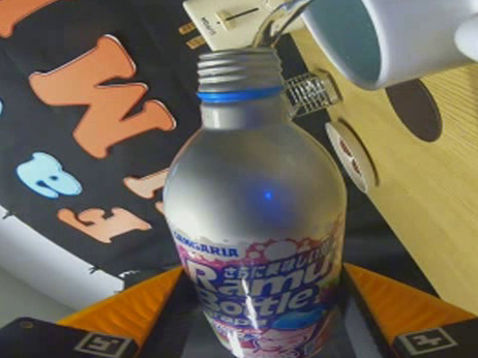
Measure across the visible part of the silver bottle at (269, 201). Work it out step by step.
Actual span ≈ 6.1 cm
Opposite edges: (173, 235), (341, 176)
Span in pixels = √((341 − 173)² + (235 − 176)²) = 178 px
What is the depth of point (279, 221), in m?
0.100
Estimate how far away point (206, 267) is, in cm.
10.9
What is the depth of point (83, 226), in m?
1.267
